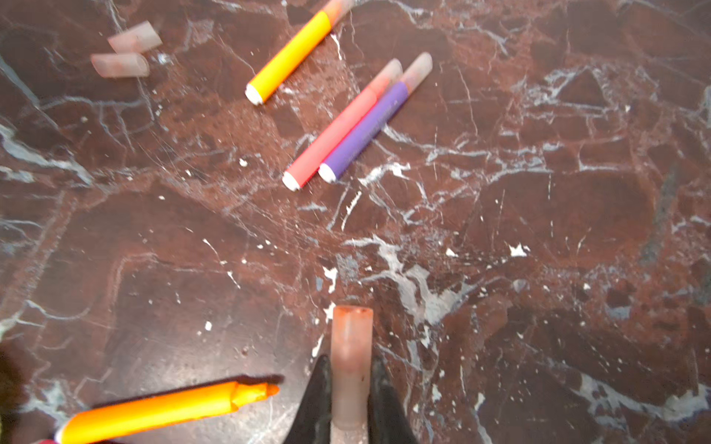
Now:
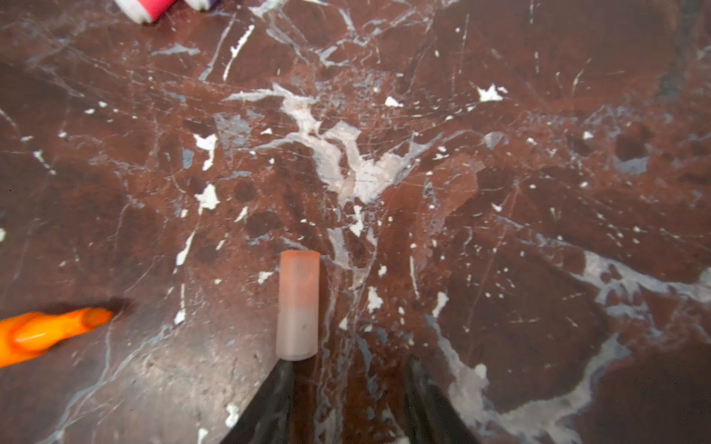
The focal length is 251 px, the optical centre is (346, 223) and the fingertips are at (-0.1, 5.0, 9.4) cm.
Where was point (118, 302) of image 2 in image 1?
[277, 378]
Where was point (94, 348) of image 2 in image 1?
[263, 407]
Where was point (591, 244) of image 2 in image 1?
[586, 369]
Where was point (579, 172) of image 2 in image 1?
[579, 314]
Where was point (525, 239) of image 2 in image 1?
[539, 361]
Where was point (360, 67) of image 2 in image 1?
[430, 225]
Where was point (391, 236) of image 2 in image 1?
[448, 350]
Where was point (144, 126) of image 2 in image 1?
[293, 259]
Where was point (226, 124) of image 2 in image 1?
[343, 261]
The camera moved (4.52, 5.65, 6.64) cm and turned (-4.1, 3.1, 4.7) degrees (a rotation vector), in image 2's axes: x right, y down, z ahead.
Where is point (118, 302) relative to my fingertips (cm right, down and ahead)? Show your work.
Match in image 1: (277, 378)
Lens distortion: small
With the camera's turn undone = (277, 378) rotated by (4.1, -3.1, -4.7) degrees = (277, 362)
Disparity in x = 277 - 118 = 159 px
Pixels from centre = 277 - 346 = -69 px
Depth = (focal length × move right - pixels from centre × move ahead) / disparity = (251 × 4.52 - (-69) × 6.64) / 159 = (1134.52 - (-458.16)) / 159 = 1592.68 / 159 = 10.0 cm
Right of the camera ≈ -9.1 cm
Down from the camera ≈ 2.9 cm
From the fingertips = (right, down, depth) - fingertips = (-9.1, 2.9, 10.0) - (-0.1, 5.0, 9.4) = (-9.0, -2.1, 0.6) cm
If I closed now, would that point be between the fingertips? no
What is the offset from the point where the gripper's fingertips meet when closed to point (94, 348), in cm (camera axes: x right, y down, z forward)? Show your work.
Match in image 1: (263, 407)
Lens distortion: small
With the camera's turn undone = (263, 407) rotated by (4.1, -3.1, -4.7) degrees = (266, 390)
Disparity in x = 266 - 94 = 172 px
Pixels from centre = 266 - 346 = -80 px
Depth = (focal length × move right - pixels from centre × move ahead) / disparity = (251 × 4.52 - (-80) × 6.64) / 172 = (1134.52 - (-531.2)) / 172 = 1665.72 / 172 = 9.7 cm
Right of the camera ≈ -9.8 cm
Down from the camera ≈ 4.5 cm
From the fingertips = (right, down, depth) - fingertips = (-9.8, 4.5, 9.7) - (-0.1, 5.0, 9.4) = (-9.7, -0.5, 0.3) cm
If I closed now, would that point be between the fingertips? no
